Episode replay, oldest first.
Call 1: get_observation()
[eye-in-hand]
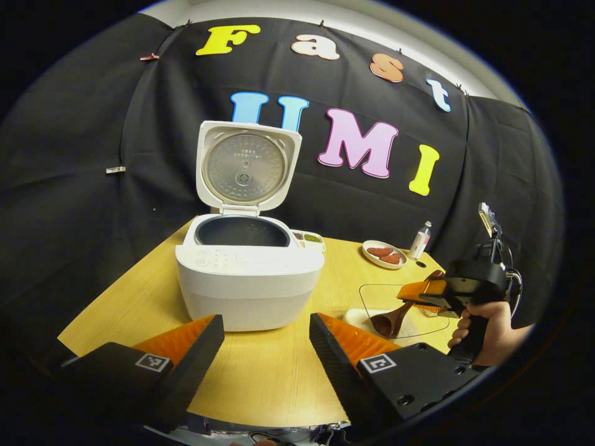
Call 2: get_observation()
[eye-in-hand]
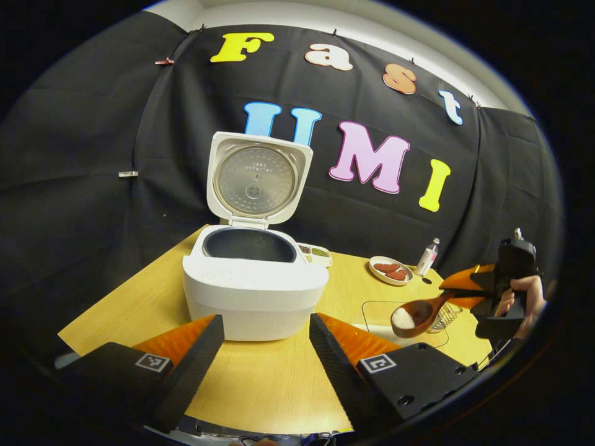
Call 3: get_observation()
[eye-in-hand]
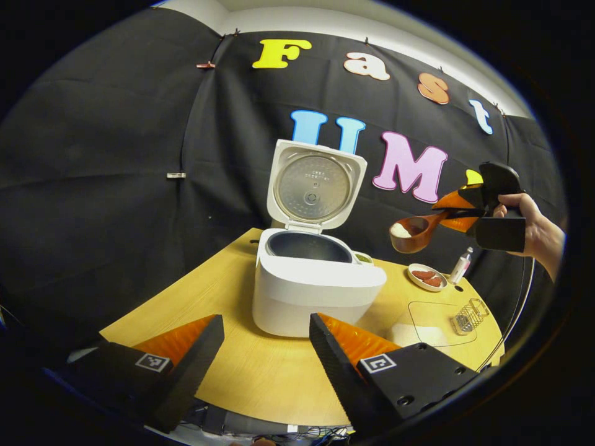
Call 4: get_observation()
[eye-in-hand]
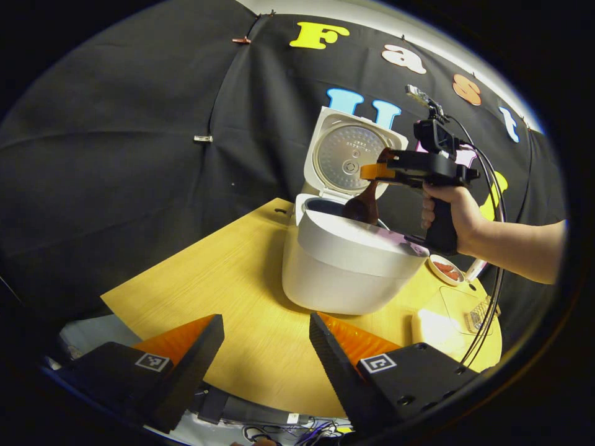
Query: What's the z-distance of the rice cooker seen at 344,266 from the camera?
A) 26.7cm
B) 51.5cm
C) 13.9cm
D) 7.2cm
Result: A
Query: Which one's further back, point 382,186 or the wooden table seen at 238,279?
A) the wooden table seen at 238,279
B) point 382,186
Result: B
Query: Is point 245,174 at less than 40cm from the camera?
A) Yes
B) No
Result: B
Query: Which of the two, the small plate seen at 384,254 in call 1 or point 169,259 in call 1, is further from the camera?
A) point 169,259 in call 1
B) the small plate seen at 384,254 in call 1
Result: B
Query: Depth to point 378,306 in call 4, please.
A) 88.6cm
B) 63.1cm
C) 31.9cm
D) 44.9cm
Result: C
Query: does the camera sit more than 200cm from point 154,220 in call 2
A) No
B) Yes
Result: A
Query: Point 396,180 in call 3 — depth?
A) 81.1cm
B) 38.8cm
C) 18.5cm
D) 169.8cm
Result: A
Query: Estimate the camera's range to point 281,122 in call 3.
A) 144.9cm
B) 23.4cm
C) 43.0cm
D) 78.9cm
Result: D
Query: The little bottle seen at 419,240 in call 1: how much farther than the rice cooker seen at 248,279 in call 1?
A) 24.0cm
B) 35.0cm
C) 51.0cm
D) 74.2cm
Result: C
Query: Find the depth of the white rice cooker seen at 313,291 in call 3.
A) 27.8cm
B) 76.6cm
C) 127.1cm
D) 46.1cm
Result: A
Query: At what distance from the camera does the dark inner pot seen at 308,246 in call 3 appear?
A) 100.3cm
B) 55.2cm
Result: B
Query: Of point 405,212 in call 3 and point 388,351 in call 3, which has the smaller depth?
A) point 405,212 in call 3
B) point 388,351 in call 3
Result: B
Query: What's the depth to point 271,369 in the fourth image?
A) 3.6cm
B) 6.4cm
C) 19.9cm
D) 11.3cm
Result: C
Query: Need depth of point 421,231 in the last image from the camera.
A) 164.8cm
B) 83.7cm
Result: B
